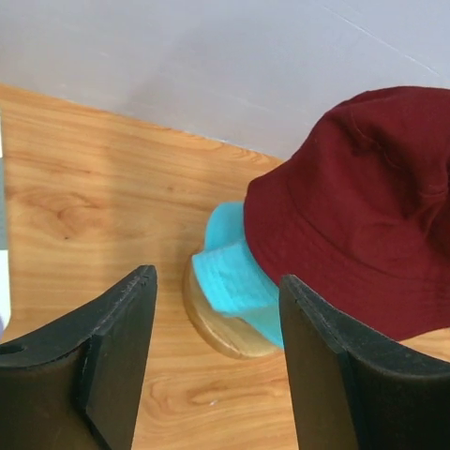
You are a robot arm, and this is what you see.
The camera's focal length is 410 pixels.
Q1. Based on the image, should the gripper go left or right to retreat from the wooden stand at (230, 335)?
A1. Left

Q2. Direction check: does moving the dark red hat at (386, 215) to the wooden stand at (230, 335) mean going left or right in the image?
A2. Left

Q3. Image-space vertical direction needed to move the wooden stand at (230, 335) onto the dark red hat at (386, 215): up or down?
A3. Up

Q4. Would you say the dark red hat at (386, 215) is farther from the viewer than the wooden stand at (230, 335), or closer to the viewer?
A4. Closer

